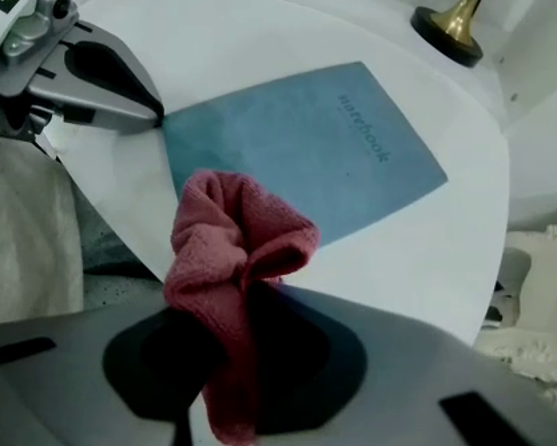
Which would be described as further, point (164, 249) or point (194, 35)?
point (194, 35)

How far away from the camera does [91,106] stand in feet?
0.272

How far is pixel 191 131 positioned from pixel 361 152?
0.138m

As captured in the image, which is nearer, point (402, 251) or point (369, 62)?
point (402, 251)

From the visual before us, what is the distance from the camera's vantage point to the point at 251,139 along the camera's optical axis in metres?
0.143

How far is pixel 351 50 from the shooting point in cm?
18.5

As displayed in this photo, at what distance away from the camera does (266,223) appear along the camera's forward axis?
4.15 inches

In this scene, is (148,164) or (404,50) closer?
(148,164)

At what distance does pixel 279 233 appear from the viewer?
102mm

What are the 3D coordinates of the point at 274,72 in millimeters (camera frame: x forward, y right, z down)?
(167, 1, -149)

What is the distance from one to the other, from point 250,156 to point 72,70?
150mm

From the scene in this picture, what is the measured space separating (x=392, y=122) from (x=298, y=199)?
0.389ft

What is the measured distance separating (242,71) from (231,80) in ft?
0.058

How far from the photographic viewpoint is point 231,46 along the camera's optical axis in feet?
0.560

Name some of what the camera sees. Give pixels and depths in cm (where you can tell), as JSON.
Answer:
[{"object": "red cloth", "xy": [234, 239]}, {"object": "notebook", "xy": [317, 156], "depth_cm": 14.6}]

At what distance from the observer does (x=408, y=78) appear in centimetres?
18.6

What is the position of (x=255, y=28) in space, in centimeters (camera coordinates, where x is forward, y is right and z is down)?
(18.0, -1.8, -24.1)

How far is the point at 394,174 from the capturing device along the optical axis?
0.151 meters
